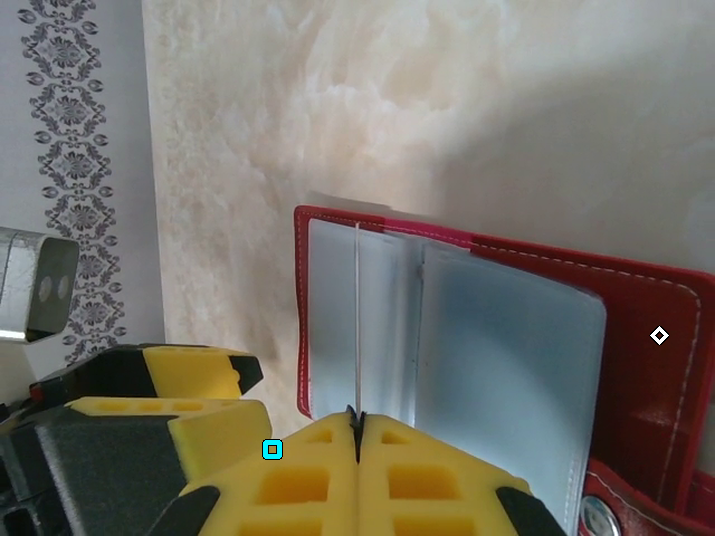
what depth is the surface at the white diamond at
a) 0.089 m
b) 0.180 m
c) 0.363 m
a
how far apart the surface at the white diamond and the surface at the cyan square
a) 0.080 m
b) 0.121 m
a
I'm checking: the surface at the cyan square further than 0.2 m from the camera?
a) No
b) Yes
a
